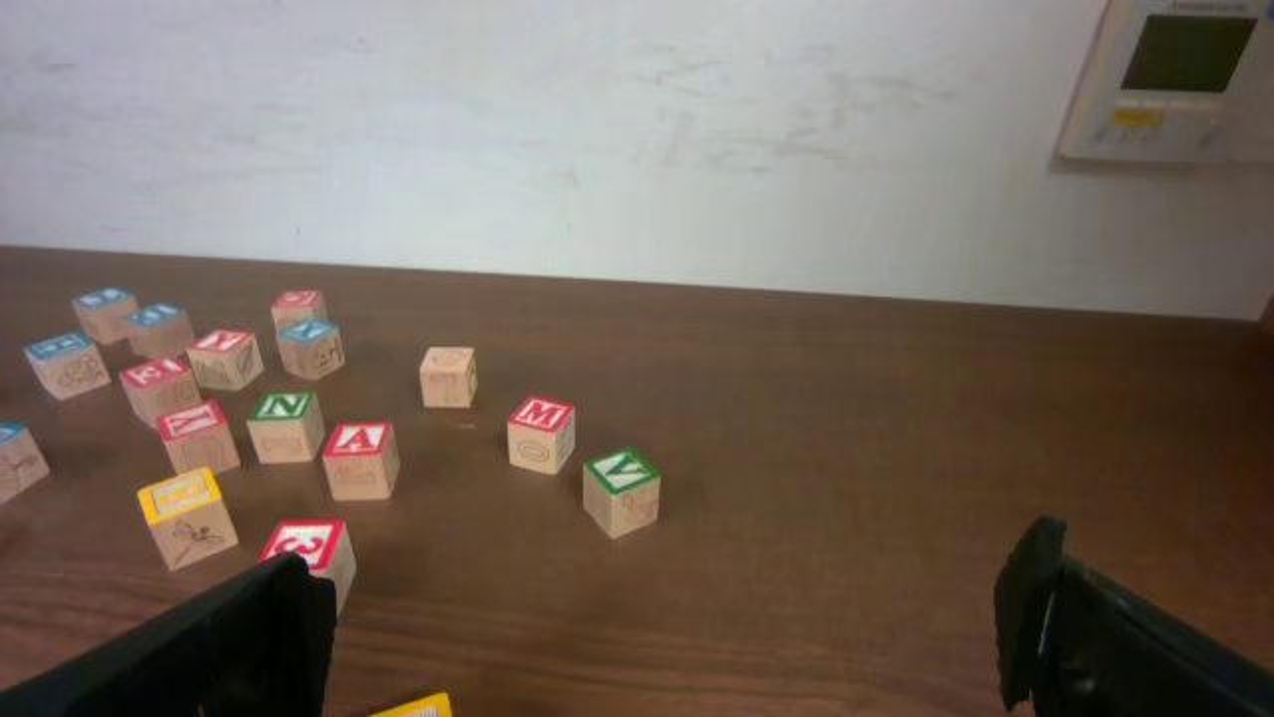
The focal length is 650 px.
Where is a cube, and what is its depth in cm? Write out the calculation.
Position in the image: (184, 508)
Edge pixels: (172, 478), (203, 556)
Apparent size = sqrt((203 - 172)**2 + (556 - 478)**2) = 84 px
Actual size ~ 4.1 cm
Depth = focal length * actual size / apparent size = 650 * 4.1 / 84 = 31.7 cm
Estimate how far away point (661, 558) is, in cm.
32.5
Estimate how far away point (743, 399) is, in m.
0.460
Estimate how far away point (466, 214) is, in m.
0.616
